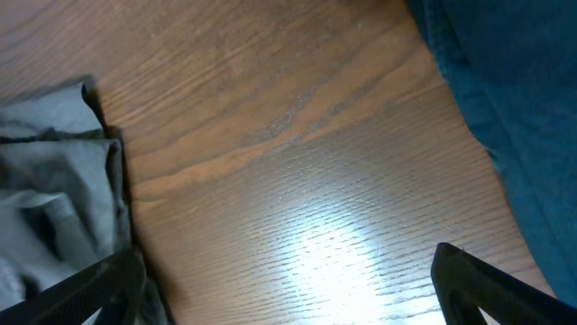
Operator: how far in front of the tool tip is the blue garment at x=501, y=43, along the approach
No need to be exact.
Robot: 113 millimeters
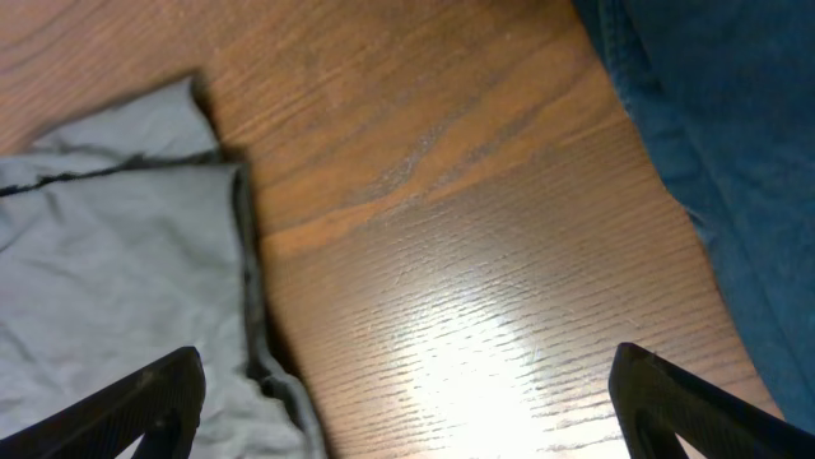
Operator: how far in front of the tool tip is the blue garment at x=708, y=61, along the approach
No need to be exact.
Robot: 112 millimeters
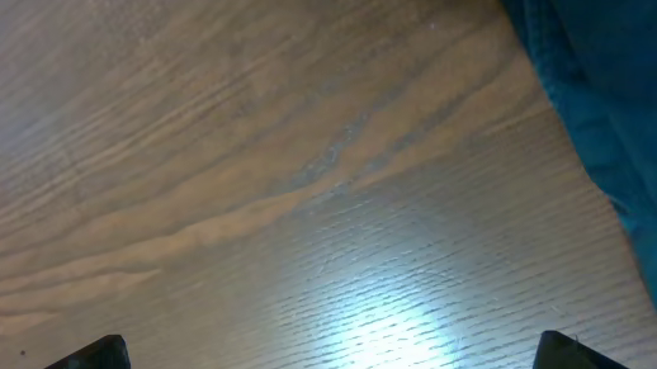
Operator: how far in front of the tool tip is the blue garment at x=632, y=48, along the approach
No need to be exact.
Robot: 114 millimeters
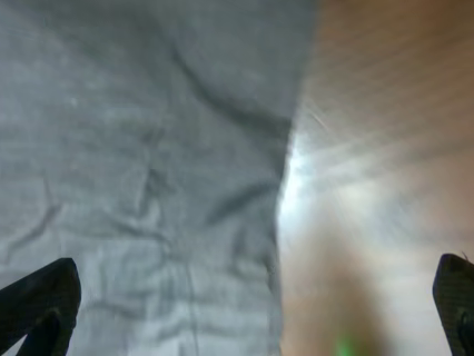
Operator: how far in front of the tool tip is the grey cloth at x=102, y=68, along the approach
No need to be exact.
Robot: 71 millimeters
